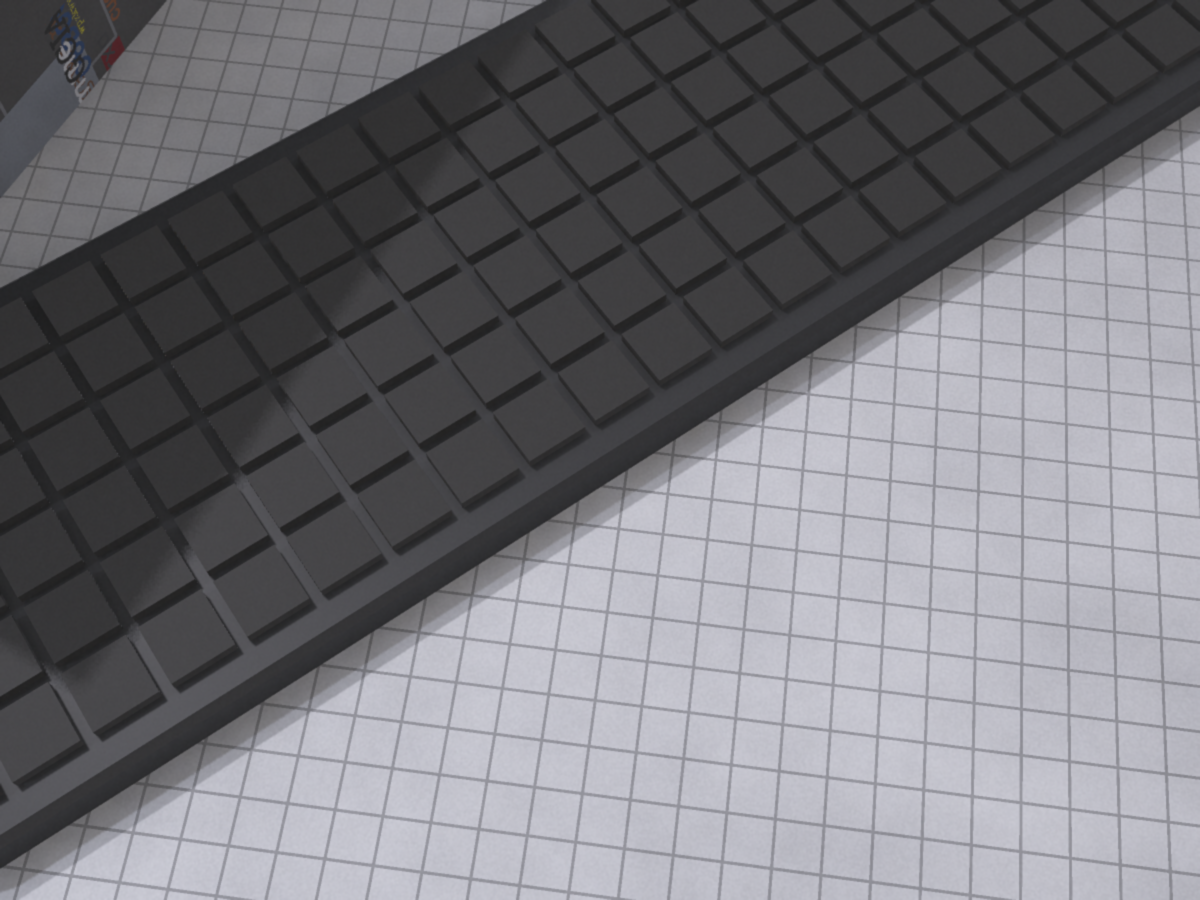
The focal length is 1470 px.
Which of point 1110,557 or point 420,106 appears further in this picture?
point 420,106

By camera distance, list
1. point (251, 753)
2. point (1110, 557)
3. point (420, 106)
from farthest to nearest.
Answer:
1. point (420, 106)
2. point (1110, 557)
3. point (251, 753)

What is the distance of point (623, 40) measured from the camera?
408mm

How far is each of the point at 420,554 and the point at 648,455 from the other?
0.06 metres

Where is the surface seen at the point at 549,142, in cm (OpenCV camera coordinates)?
(-1.3, -8.2, 39.1)

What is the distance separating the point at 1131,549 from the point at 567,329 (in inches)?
5.80

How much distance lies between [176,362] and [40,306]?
41 millimetres

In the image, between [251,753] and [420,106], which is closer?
[251,753]

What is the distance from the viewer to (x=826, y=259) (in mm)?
376

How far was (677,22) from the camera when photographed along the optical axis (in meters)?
0.41

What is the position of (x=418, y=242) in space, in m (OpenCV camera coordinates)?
(-0.046, -0.053, 0.375)

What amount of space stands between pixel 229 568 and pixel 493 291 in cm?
9.4

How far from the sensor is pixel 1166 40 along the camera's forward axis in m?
0.40

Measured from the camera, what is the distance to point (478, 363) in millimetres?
359

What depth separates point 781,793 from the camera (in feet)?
1.08

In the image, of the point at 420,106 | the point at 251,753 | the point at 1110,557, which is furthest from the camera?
the point at 420,106

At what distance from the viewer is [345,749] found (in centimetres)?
33.4

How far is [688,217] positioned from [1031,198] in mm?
92

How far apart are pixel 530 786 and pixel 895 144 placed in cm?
19.4

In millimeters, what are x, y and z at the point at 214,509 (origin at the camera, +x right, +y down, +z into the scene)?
(-90, 14, 342)

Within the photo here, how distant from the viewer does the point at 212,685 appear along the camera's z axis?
0.33 metres

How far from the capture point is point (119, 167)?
40.6 centimetres
